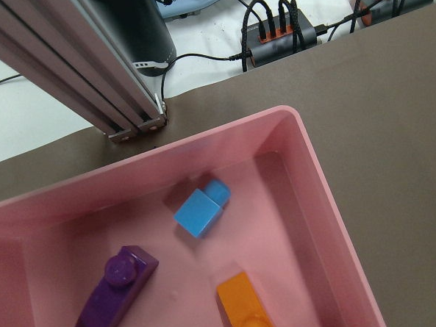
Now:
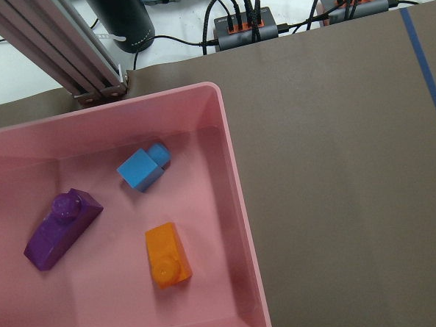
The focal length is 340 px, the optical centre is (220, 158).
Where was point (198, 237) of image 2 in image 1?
[277, 285]
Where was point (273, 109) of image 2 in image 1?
[339, 124]
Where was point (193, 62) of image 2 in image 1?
[237, 80]
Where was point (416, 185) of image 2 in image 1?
out of view
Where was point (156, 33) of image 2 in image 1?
[177, 51]
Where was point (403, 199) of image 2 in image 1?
out of view
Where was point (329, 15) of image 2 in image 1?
[371, 9]
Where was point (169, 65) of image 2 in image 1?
[209, 86]
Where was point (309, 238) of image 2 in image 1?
[407, 271]
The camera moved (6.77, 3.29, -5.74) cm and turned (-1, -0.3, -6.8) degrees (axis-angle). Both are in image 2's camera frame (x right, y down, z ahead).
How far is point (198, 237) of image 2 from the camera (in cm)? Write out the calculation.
Same point in image 1: (277, 285)
Lens distortion: small
With the camera's turn undone = (277, 285) rotated by (1, 0.3, 6.8) degrees = (263, 284)
Shift in x = 263 − 198 = 65 px
Pixels from centre = 263 − 220 = 43 px
Depth = (focal length × move right − pixels from centre × move ahead) ÷ shift = (340 × 6.77 − 43 × (-5.74)) ÷ 65 = (2301.8 − (-246.82)) ÷ 65 = 2548.62 ÷ 65 = 39.2 cm
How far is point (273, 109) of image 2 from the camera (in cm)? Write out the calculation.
Same point in image 1: (339, 124)
Lens distortion: small
With the camera's turn undone = (339, 124) rotated by (1, 0.3, 6.8) degrees = (345, 132)
Shift in x = 345 − 273 = 72 px
Pixels from centre = 345 − 220 = 125 px
Depth = (focal length × move right − pixels from centre × move ahead) ÷ shift = (340 × 6.77 − 125 × (-5.74)) ÷ 72 = (2301.8 − (-717.5)) ÷ 72 = 3019.3 ÷ 72 = 41.9 cm
